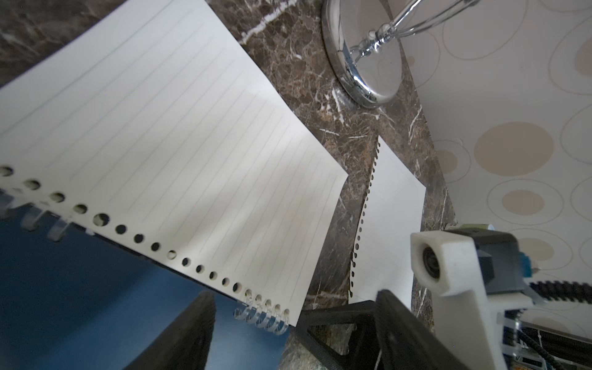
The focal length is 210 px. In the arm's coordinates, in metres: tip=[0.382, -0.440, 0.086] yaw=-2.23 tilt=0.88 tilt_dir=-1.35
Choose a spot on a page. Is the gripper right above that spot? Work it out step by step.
Page: pixel (159, 141)
Spot straight below the gripper: (235, 272)
Error right in the picture ≈ -0.054 m
Error up in the picture ≈ 0.081 m
Picture right, in the arm's axes = (cos(yaw), sin(yaw)) = (cos(-2.23), sin(-2.23)) = (-0.612, -0.790)
Picture up, in the arm's axes = (-sin(yaw), cos(yaw)) = (0.790, -0.612)
Move = error right × picture right + error up × picture up = -0.054 × (-0.612, -0.790) + 0.081 × (0.790, -0.612) = (0.097, -0.007) m
Target = tip + move = (0.382, -0.440) + (0.097, -0.007) = (0.479, -0.447) m
Length of the move = √(0.097² + (-0.007)²) = 0.097 m
Lined up (within 0.02 m)? 0.097 ≥ 0.02, so no
